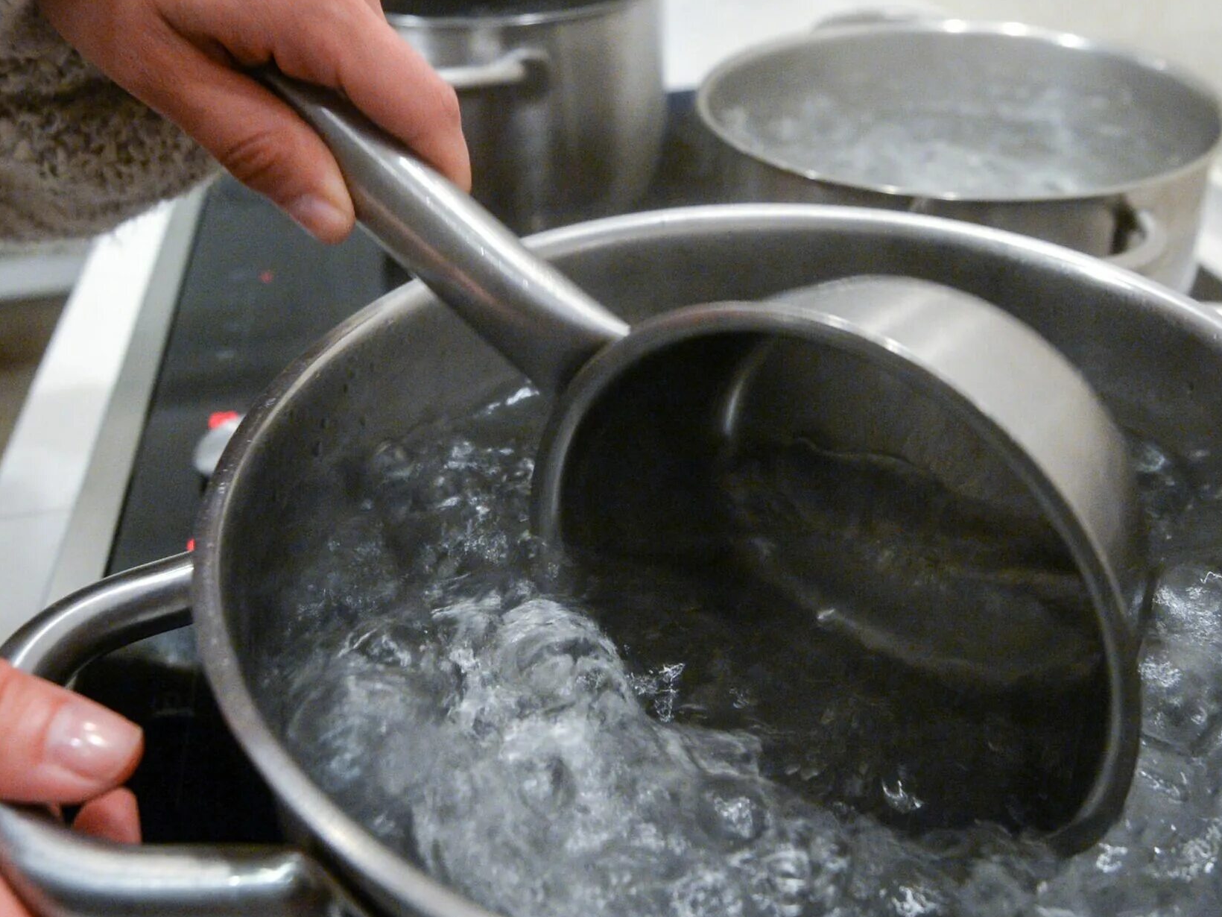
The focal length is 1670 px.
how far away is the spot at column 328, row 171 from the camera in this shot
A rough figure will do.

approx. 19 inches

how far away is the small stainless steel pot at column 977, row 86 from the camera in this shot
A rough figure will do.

approx. 30 inches

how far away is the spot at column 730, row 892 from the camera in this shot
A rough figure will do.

approx. 17 inches

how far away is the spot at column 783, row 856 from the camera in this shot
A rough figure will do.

approx. 17 inches

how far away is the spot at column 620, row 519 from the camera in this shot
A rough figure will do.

approx. 20 inches

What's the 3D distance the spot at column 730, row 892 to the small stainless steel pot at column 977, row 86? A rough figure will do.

approx. 17 inches

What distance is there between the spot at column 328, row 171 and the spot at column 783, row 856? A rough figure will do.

approx. 9 inches

